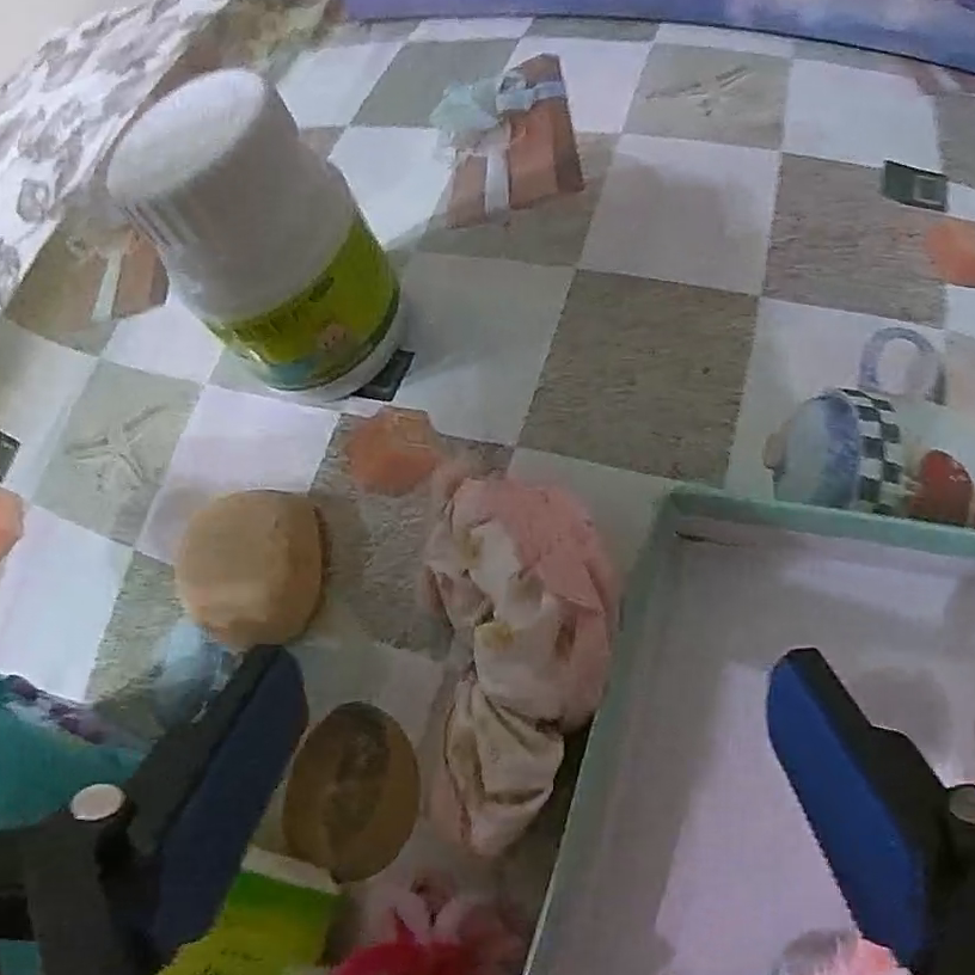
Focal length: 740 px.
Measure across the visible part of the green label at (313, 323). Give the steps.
Actual size ≈ 5.0 cm
Opposite edges: (255, 367), (390, 266)
Apparent size = √((390 − 255)² + (367 − 266)²) = 169 px
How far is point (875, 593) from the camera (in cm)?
17.3
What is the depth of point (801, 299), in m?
0.22
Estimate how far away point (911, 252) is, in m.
0.21
